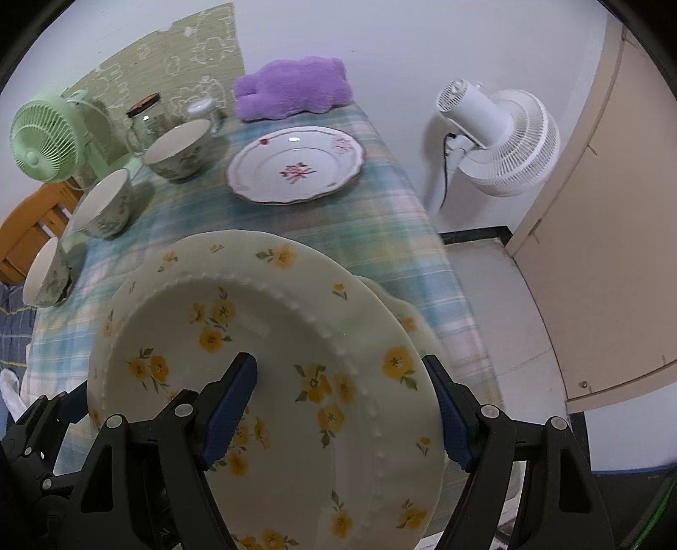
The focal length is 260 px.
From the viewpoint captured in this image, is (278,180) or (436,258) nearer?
(436,258)

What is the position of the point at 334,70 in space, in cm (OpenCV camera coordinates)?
(-0.4, -42.0, 36.8)

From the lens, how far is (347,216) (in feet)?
0.937

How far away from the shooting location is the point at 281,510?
0.097 metres

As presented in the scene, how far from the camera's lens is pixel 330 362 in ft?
0.323

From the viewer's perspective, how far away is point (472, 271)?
1.081 metres

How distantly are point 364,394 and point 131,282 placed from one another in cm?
13.7

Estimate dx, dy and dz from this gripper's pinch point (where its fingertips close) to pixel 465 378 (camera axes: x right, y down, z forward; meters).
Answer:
(0.111, 0.041, 0.069)

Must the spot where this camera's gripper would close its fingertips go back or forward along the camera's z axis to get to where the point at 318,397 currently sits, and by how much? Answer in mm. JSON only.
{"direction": "back", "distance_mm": 23}

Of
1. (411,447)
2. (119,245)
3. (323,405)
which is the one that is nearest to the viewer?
(411,447)

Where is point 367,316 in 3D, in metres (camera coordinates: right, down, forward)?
(0.011, 0.010, 0.095)

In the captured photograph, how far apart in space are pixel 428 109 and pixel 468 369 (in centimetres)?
64.2

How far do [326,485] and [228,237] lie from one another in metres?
0.125

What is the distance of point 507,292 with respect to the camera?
1022 mm

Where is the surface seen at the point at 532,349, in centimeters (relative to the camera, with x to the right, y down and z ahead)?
(86.8, 26.3, 88.9)

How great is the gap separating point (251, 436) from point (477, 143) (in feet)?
2.045

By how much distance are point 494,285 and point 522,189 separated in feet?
2.441

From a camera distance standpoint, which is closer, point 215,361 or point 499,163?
point 215,361

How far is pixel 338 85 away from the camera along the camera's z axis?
383mm

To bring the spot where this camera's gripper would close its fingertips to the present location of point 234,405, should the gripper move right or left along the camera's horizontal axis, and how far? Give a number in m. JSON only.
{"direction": "left", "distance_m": 0.039}

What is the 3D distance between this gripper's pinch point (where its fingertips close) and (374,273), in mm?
137

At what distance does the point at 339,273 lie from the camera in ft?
0.334

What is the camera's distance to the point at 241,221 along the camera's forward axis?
0.954 ft

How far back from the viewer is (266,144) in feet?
1.082

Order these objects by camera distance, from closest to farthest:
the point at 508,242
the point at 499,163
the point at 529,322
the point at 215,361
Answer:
the point at 215,361 → the point at 499,163 → the point at 529,322 → the point at 508,242

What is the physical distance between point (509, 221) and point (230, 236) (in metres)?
1.311

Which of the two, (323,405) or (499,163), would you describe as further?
(499,163)
